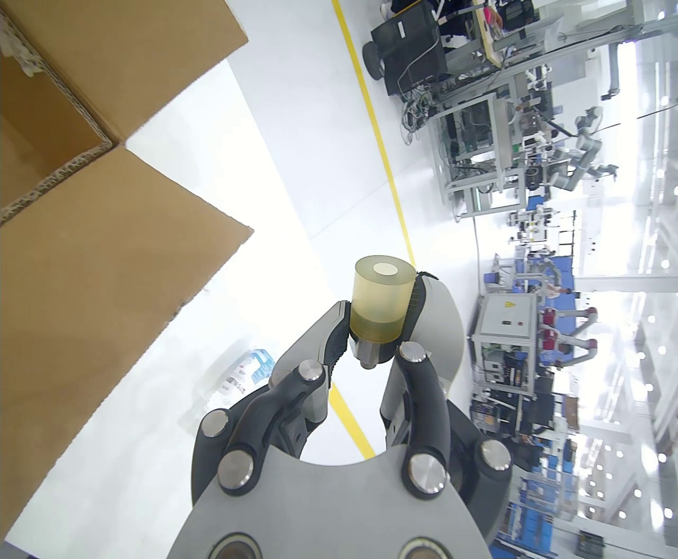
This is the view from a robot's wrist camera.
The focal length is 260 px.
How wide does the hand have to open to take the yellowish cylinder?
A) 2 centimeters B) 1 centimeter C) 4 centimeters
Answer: A
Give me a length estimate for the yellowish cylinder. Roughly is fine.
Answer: 4 centimeters
